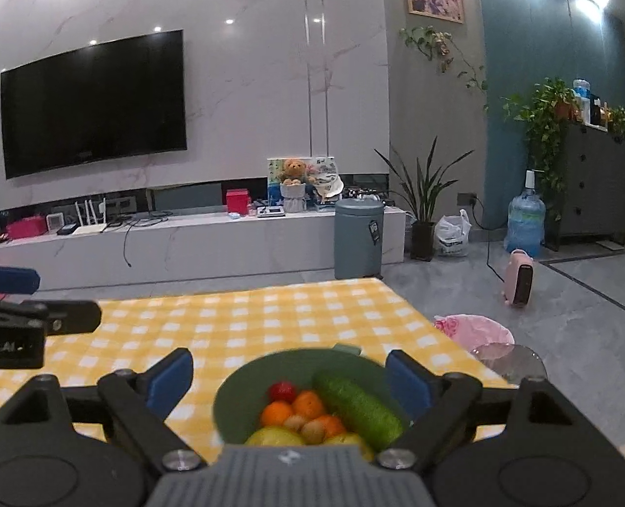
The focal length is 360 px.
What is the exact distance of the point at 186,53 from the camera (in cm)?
178.3

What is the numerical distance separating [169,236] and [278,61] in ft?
3.844

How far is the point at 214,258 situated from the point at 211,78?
3.386 feet

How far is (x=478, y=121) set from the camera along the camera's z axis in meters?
2.267

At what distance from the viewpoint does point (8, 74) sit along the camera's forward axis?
1459 mm

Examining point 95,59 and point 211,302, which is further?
point 95,59

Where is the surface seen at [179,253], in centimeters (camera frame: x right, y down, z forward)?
(-71.3, -0.3, 188.5)

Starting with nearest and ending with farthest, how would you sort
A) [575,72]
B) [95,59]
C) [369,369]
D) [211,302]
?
1. [369,369]
2. [211,302]
3. [95,59]
4. [575,72]

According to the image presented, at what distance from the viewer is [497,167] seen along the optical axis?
2398 millimetres

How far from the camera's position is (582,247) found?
2.403 m

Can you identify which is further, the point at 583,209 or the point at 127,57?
the point at 583,209

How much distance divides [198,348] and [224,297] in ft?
0.682

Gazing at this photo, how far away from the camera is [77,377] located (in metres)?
0.463

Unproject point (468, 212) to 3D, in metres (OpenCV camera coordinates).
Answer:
(1.118, -0.300, 2.462)

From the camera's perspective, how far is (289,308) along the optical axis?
707mm

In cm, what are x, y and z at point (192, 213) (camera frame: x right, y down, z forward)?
(-71.5, -24.5, 211.3)

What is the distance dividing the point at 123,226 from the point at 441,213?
2.036 meters

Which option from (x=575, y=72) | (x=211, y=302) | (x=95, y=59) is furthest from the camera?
(x=575, y=72)

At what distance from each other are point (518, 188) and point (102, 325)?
279.7 centimetres

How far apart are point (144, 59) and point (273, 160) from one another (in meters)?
0.970

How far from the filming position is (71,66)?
1571mm

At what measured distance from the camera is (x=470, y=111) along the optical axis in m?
2.234

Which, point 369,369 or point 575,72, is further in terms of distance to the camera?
point 575,72
